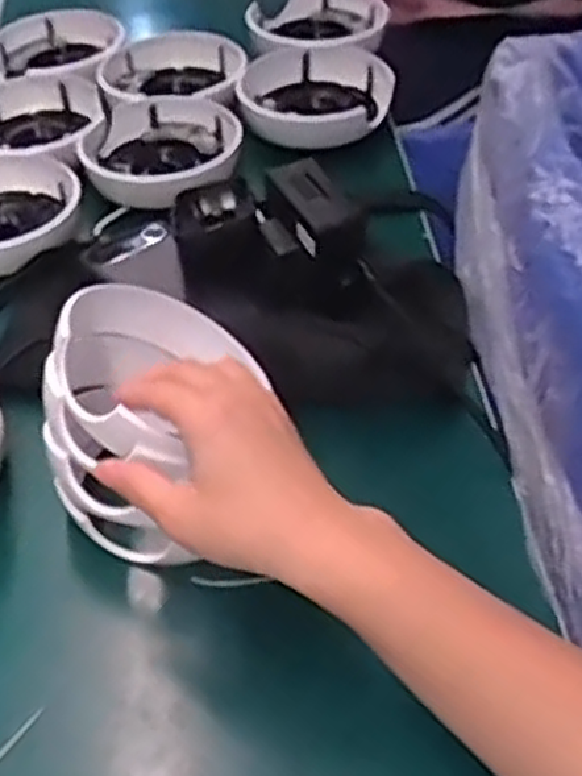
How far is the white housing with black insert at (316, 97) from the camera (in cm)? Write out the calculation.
Endpoints: (235, 95), (394, 90)
Real size: about 12.2 cm
Size in pixels = sqrt((394 - 235)^2 + (95 - 90)^2) = 159 px
Focal length: about 920 px
Distance from the camera = focal length * real size / size in pixels = 920 * 12.2 / 159 = 70.6 cm
